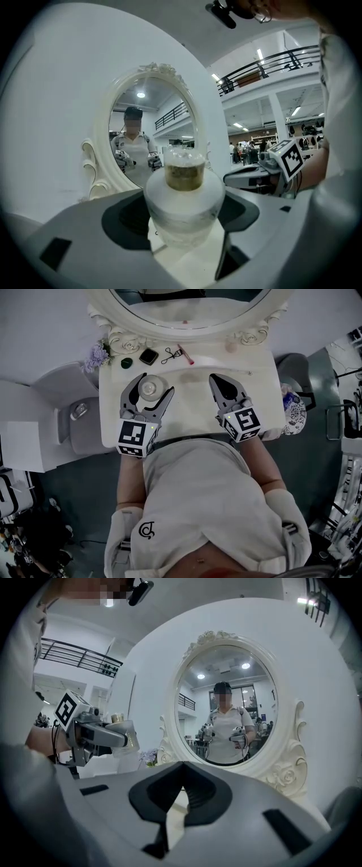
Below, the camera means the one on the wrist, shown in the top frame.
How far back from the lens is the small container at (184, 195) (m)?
Approximately 0.079 meters.
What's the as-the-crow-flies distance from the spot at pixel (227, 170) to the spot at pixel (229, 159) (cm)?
Around 12.3 centimeters.
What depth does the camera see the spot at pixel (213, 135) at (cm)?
64.4 centimeters from the camera.
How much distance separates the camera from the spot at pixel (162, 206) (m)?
0.073 meters or so.
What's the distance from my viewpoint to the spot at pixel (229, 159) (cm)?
Its depth is about 84.2 centimeters.
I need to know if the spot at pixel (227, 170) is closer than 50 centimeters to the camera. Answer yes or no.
No.
